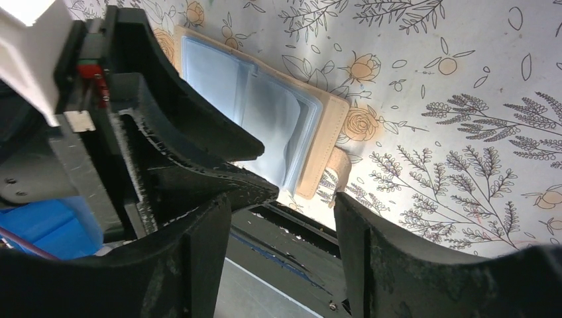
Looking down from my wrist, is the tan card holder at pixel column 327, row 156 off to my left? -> No.
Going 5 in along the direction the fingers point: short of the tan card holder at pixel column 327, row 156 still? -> No.
